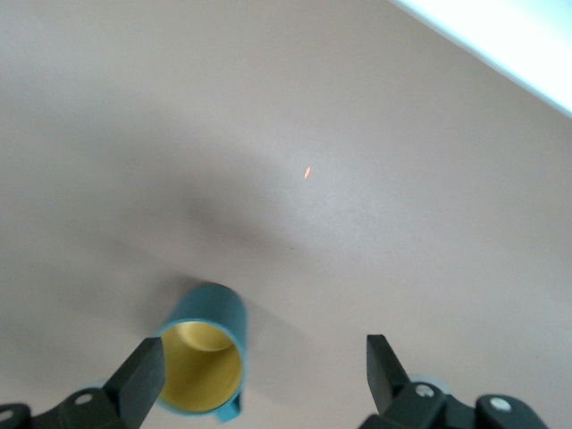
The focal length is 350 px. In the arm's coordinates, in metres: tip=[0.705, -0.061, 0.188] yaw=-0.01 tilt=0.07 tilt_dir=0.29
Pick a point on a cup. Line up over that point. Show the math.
Cup: pixel (206, 354)
Going straight down, the gripper lands at: (264, 257)
Error right in the picture ≈ -0.062 m
Error up in the picture ≈ -0.099 m
Picture right, in the arm's axes = (cos(yaw), sin(yaw)) = (cos(-0.01), sin(-0.01)) = (1.000, -0.010)
Picture up, in the arm's axes = (-sin(yaw), cos(yaw)) = (0.010, 1.000)
Move = error right × picture right + error up × picture up = -0.062 × (1.000, -0.010) + (-0.099) × (0.010, 1.000) = (-0.063, -0.098) m
Goal = tip + move = (0.705, -0.061) + (-0.063, -0.098) = (0.642, -0.159) m
Length of the move = √((-0.063)² + (-0.098)²) = 0.117 m
Lined up before the move (within 0.02 m)? 0.117 ≥ 0.02, so no
